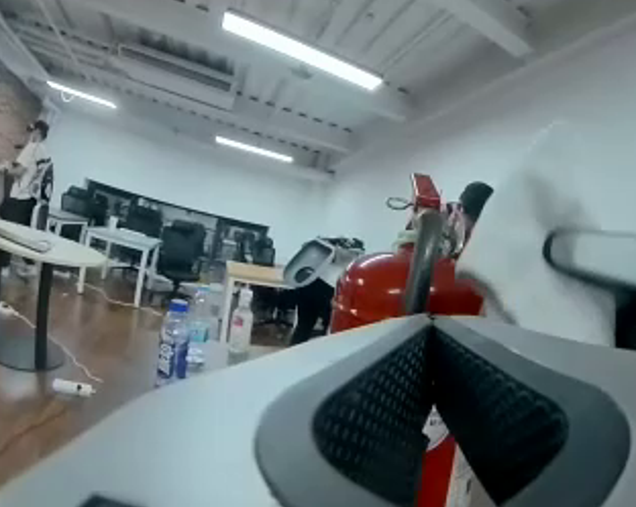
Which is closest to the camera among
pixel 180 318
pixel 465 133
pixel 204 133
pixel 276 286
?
pixel 180 318

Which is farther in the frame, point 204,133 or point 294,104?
point 204,133

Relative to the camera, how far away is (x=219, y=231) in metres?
5.977

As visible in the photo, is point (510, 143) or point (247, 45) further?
point (247, 45)

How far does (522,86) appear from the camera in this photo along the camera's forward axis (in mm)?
1773

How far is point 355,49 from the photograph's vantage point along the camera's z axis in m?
2.615

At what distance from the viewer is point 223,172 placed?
5.440 metres

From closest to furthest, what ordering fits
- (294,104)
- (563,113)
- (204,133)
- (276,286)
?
(563,113)
(276,286)
(294,104)
(204,133)

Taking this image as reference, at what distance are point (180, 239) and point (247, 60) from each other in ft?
9.924

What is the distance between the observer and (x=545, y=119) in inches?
63.61

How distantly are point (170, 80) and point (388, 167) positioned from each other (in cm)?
296.1

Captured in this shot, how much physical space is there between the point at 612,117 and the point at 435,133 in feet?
6.173

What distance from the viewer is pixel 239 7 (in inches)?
91.96

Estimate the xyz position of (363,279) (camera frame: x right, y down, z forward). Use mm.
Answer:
(31, 19, 221)

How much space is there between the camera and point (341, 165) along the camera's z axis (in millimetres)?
5248

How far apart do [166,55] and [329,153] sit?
3.060 meters

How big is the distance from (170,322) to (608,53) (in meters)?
2.544

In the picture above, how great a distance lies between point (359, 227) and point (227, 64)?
2794 mm

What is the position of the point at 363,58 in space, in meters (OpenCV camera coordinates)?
(0.352, -1.971, 2.734)

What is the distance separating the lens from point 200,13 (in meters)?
2.513

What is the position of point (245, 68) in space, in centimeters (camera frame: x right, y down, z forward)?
(-104.0, -219.1, 353.0)

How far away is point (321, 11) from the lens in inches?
83.80

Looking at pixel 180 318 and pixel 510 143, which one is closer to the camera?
pixel 180 318
